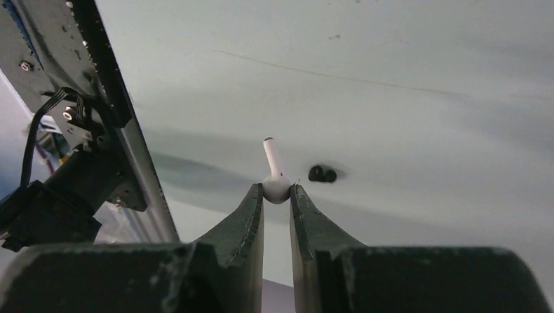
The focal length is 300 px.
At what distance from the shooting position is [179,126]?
0.31 metres

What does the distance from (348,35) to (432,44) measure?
5.3 cm

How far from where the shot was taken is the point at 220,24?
215 millimetres

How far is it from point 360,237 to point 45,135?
0.42 metres

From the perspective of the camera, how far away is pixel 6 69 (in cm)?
30.1

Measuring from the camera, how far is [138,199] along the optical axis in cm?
42.9

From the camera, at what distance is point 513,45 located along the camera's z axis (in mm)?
175

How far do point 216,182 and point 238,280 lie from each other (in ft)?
1.04

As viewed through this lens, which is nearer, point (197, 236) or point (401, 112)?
point (401, 112)

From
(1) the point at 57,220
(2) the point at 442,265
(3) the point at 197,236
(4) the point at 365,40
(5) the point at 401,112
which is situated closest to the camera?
(2) the point at 442,265

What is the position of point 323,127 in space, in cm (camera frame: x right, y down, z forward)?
(4.0, -2.5, 25.9)

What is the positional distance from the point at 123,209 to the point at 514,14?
19.83 inches

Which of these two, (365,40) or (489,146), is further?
(489,146)

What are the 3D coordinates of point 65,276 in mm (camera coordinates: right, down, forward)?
(-23, 13, 32)

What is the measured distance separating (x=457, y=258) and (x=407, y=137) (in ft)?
0.75

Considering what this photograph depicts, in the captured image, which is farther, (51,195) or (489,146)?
(51,195)

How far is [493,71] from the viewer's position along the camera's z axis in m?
0.19

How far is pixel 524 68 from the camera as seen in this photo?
0.601 feet

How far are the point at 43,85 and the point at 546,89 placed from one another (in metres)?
0.43

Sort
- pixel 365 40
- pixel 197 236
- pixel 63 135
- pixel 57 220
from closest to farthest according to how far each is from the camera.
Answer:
pixel 365 40 < pixel 57 220 < pixel 63 135 < pixel 197 236

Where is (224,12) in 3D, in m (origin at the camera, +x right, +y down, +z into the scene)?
(-0.036, -0.100, 0.208)

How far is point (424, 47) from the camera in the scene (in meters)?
0.19

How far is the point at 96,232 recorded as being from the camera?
31.8 cm
